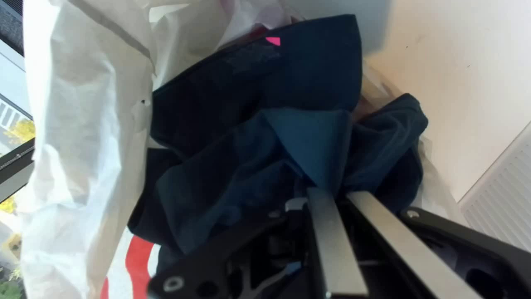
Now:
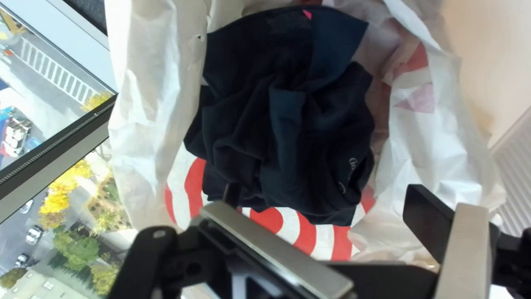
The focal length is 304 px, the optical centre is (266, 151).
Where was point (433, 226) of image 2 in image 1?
on the gripper
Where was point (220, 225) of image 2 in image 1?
on the gripper
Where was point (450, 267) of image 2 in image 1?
on the gripper
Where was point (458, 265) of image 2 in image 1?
on the gripper
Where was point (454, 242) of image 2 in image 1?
on the gripper
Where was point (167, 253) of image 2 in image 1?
on the gripper
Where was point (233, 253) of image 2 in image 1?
on the gripper
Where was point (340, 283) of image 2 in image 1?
on the gripper
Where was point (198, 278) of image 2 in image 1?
on the gripper
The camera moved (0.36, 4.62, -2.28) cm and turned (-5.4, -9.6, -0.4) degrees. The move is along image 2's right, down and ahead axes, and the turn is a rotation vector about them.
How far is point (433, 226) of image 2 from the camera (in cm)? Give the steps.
In image 1: it moves with the camera, so can't triangulate
Estimated depth ≈ 13.6 cm
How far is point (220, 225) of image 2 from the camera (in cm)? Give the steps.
In image 1: it moves with the camera, so can't triangulate
Estimated depth ≈ 10.9 cm
